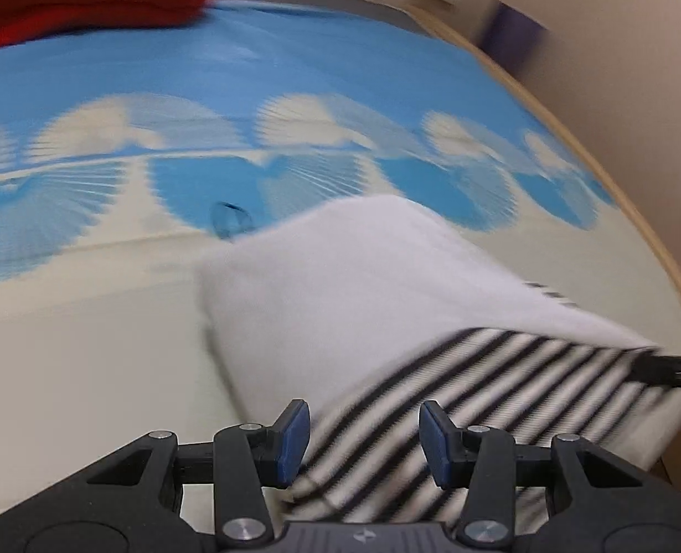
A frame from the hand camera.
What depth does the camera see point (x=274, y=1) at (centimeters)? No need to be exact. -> approx. 90 cm
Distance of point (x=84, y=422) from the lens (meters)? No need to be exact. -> approx. 0.23 m
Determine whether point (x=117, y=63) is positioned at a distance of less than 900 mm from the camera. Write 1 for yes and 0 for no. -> 1
